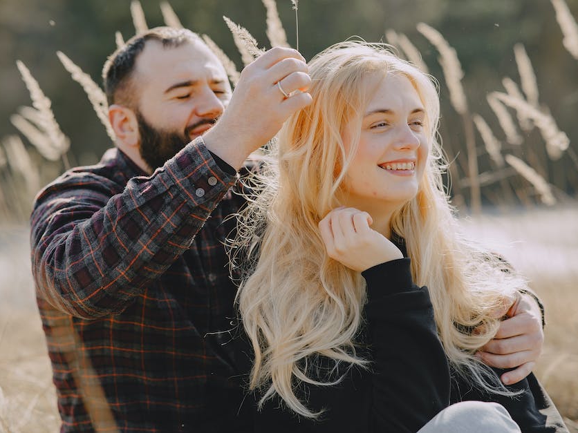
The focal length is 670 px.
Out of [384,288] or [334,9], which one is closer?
[384,288]

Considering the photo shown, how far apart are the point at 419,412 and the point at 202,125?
1274mm

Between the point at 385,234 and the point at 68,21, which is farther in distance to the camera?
the point at 68,21

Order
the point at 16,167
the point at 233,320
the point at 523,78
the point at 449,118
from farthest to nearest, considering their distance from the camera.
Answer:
the point at 449,118 → the point at 16,167 → the point at 523,78 → the point at 233,320

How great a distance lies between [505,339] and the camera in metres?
2.07

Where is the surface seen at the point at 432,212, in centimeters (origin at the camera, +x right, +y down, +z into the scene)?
(47, -1, 219)

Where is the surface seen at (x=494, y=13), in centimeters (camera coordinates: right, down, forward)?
(364, -360, 1186)

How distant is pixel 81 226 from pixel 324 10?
9778mm

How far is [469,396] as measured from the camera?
1.98 metres

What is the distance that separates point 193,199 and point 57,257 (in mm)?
437

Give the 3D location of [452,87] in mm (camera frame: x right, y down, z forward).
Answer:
(710, -562, 2914)

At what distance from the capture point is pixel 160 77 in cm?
246

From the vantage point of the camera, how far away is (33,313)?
421 centimetres

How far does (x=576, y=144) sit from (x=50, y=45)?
10.8 metres

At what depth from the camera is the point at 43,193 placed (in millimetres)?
2211

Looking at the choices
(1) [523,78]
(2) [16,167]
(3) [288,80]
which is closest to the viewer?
(3) [288,80]

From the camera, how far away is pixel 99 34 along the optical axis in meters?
13.1

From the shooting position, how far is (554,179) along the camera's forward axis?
1179 cm

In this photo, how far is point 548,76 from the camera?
13426mm

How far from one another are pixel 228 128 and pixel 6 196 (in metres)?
3.27

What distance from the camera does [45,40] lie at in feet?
45.4

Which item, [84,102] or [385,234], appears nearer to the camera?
[385,234]

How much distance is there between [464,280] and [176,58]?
1.30 meters
